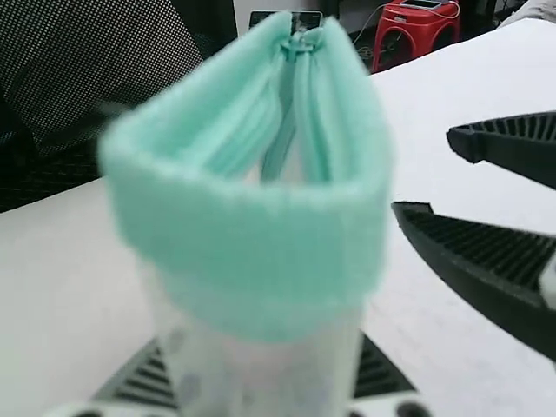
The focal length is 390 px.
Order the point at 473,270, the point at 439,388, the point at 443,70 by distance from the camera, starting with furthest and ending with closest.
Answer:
the point at 443,70
the point at 439,388
the point at 473,270

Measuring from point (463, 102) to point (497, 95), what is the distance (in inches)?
1.56

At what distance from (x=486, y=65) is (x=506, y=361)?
16.68 inches

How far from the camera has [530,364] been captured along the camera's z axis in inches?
8.85

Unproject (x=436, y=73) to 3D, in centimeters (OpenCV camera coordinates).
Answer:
(20.7, -17.8, 51.9)

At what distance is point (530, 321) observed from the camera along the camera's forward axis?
3.48 inches

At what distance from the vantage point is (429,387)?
224mm

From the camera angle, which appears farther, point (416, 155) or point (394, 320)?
point (416, 155)

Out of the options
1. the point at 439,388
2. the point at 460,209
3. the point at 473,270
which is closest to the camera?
the point at 473,270

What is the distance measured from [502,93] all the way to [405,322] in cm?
33.9

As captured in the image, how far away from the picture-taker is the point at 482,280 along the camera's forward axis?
97 millimetres

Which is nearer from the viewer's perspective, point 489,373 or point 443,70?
point 489,373

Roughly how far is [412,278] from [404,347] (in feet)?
0.18

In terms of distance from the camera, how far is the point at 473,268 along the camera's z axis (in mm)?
101

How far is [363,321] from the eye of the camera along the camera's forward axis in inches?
10.26

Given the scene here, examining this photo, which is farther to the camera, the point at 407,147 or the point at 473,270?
the point at 407,147

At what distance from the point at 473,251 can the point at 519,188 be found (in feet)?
0.91

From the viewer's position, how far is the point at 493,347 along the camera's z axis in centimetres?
23.6

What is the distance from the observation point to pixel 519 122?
0.15 m

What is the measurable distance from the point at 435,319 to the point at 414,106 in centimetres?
28.8

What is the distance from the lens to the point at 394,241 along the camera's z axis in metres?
0.31

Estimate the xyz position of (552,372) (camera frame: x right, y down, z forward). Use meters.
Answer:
(0.154, 0.092, 0.219)

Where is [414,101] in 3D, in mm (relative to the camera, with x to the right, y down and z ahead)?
(162, -129, 472)
